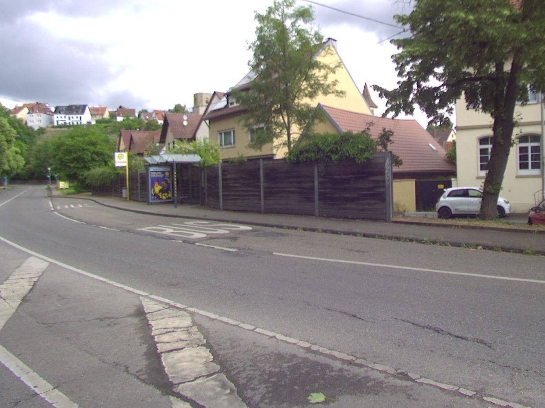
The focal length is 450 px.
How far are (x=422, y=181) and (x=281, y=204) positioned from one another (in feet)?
54.7

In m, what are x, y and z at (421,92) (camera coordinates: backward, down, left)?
(-14.86, -3.72, -5.16)

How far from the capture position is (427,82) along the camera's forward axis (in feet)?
48.5

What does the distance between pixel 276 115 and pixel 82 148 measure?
1443 inches

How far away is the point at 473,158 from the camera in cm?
2359

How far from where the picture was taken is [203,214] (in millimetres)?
19186

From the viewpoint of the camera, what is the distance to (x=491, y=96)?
44.7ft

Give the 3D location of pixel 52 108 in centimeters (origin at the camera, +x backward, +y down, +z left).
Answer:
(-3676, -740, 1733)

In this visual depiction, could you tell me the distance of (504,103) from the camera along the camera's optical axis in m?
13.3

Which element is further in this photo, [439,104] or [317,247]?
[439,104]

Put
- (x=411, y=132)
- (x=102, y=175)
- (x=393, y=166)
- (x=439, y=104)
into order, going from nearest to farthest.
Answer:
(x=393, y=166) → (x=439, y=104) → (x=411, y=132) → (x=102, y=175)

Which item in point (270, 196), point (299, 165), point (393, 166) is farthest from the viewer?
point (270, 196)

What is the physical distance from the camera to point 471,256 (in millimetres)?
8341

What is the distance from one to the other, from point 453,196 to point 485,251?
1423 cm

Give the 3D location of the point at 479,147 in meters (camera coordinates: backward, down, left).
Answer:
(-23.58, -3.01, -11.39)

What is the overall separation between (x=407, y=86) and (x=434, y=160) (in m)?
20.7

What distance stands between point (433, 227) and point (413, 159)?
20442 mm

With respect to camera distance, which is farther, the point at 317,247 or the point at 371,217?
the point at 371,217

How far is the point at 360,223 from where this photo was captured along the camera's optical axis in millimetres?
13431

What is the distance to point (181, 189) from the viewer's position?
26307mm

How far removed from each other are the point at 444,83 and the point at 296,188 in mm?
6628

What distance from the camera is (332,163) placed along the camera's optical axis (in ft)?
48.1

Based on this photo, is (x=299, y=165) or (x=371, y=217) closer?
(x=371, y=217)
